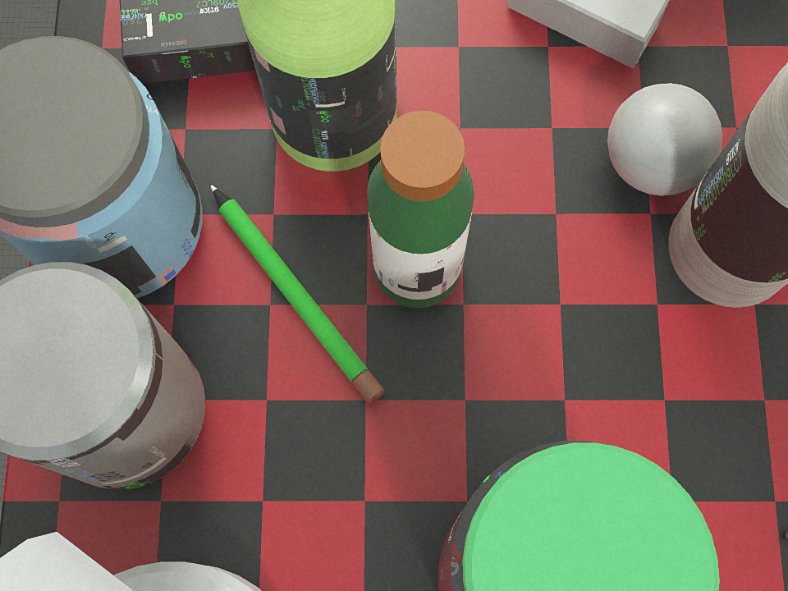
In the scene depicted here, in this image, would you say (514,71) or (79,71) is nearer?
(79,71)

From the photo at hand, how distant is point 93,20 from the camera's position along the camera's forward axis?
528 millimetres

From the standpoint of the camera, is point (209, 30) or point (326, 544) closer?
point (326, 544)

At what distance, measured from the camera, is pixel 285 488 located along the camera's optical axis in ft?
1.50

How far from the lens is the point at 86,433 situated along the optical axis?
14.00 inches

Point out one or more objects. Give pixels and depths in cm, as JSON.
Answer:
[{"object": "ball", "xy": [664, 139], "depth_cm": 45.2}, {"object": "jar", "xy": [91, 166], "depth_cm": 38.3}]

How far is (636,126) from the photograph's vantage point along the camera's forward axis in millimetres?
458

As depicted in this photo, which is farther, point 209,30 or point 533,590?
point 209,30

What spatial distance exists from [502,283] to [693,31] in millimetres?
171

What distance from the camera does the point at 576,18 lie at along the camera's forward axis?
503 mm

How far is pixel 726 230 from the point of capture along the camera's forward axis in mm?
418

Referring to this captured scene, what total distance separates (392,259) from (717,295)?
159 mm

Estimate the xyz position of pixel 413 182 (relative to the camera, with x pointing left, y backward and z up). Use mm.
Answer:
(-7, -356, 40)

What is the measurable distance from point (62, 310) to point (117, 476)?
0.09m

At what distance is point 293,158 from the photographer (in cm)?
50.4

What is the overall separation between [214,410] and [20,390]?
0.12m

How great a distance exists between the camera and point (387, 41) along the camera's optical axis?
419 millimetres

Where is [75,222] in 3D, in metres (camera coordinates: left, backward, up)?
(0.124, -0.393, 0.028)
